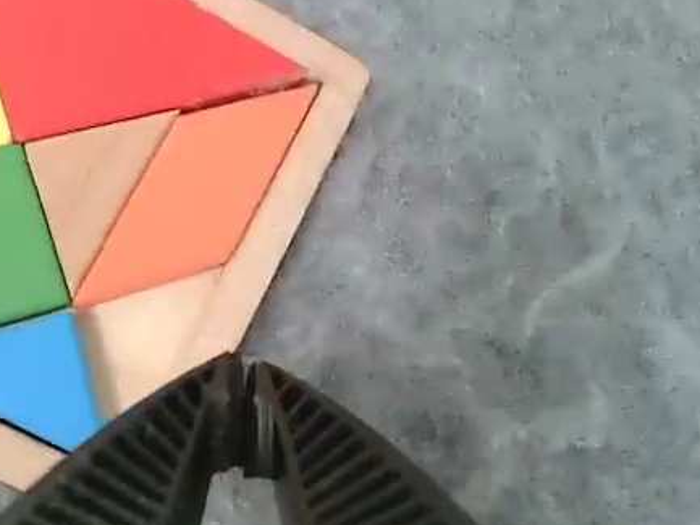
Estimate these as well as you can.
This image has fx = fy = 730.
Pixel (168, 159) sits 15.9 centimeters from the camera.
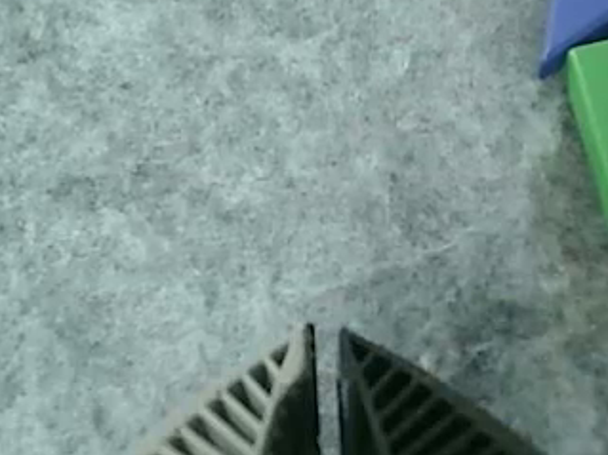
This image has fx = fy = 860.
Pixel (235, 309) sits 15.6 centimeters from the camera.
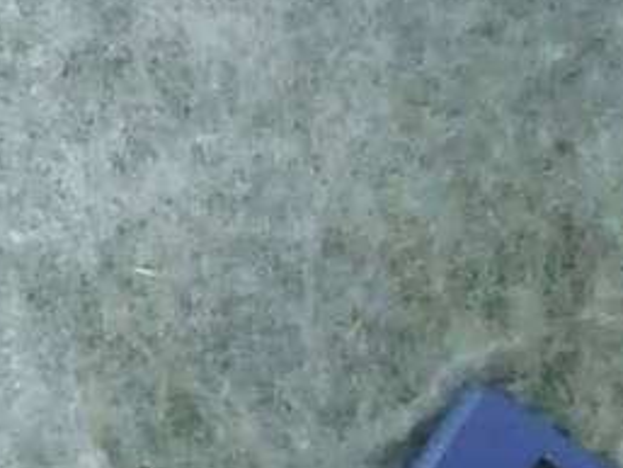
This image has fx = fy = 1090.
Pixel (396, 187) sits 13.7 centimeters from the camera.
